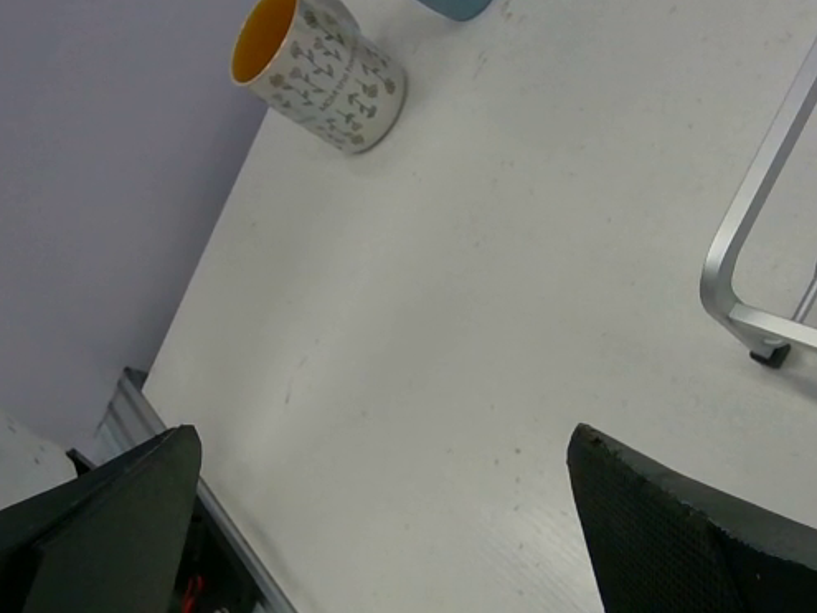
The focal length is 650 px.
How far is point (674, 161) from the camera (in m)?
0.352
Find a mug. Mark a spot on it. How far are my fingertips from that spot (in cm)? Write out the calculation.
Where the fingertips would meet: pixel (380, 427), depth ≈ 14.9 cm
Mug: pixel (304, 58), depth ≈ 46.9 cm
Ahead = object depth - fingertip depth = 46.9 - 14.9 = 32.0 cm
Right of the fingertips ≈ -5.8 cm
Down from the fingertips ≈ -22.8 cm
Straight-line distance = √(ahead² + right² + down²) = √(32.0² + (-5.8)² + (-22.8)²) = 39.7 cm
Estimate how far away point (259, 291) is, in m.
0.621
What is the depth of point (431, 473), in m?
0.413
